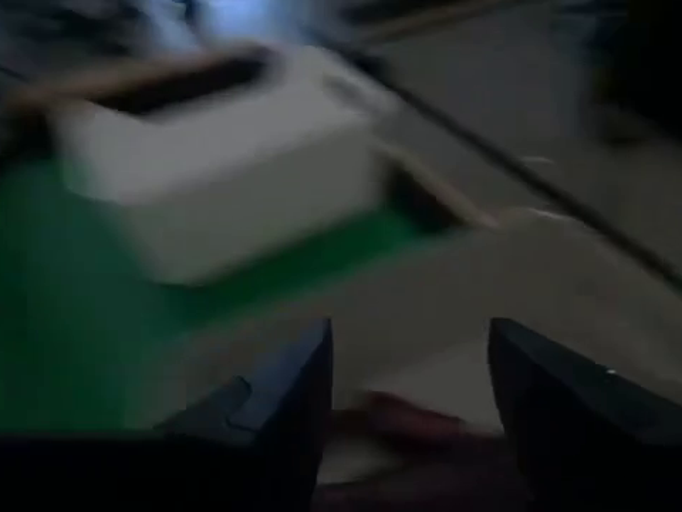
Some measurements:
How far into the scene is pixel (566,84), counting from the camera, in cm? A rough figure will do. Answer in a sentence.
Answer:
It's 218 cm away.
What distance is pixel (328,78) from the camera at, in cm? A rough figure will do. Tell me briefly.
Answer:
About 38 cm from the camera.
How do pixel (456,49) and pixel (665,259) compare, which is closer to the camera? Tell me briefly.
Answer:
Going with pixel (665,259).
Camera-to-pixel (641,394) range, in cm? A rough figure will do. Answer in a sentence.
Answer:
That's 7 cm.
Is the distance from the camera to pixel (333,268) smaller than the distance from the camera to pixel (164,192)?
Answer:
Nope
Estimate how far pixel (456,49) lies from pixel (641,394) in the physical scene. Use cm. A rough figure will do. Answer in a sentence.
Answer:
It's about 287 cm.
